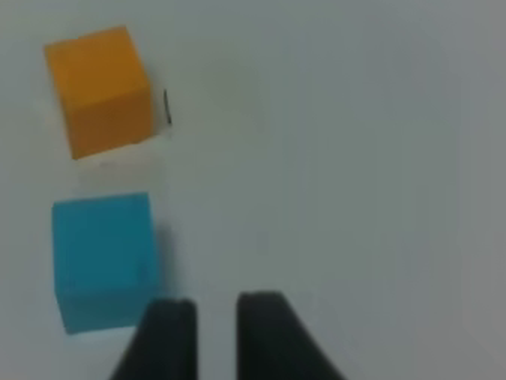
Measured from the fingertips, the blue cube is 9.2 inches away.
